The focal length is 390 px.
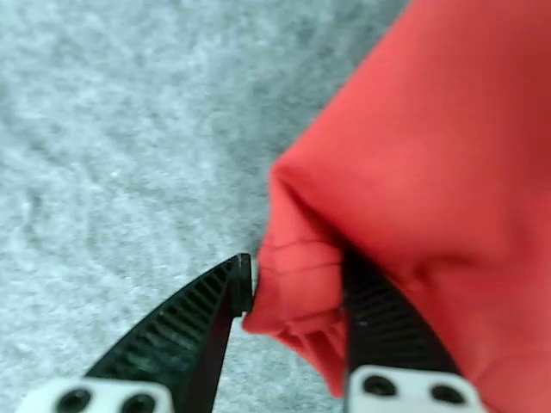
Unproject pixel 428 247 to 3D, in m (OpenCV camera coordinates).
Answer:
(0.052, 0.014, 0.125)

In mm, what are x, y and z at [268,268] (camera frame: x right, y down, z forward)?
(1, 21, 129)

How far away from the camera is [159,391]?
0.074 meters

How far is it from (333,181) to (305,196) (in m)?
0.010

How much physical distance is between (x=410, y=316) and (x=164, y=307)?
6.2 cm

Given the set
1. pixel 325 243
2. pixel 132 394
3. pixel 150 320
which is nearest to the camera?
pixel 132 394

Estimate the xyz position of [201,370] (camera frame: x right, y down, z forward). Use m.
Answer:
(-0.014, 0.038, 0.090)

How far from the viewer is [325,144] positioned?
0.122 m

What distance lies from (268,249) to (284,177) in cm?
2.5

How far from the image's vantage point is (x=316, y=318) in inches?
4.65

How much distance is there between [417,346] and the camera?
8.8cm

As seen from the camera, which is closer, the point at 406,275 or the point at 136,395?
the point at 136,395

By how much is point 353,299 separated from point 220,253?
0.066 metres

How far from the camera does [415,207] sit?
0.123 m

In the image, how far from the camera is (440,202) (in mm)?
124

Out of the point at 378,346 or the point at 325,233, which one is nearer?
the point at 378,346

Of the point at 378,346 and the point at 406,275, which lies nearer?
the point at 378,346

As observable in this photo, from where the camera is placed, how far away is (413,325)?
0.311 feet

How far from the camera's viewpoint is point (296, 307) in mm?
118

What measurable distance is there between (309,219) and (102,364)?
0.228 feet

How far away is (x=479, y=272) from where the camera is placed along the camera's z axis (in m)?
0.128

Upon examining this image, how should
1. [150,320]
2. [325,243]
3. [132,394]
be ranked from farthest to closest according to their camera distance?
[325,243] → [150,320] → [132,394]

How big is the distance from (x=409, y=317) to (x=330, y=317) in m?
0.027
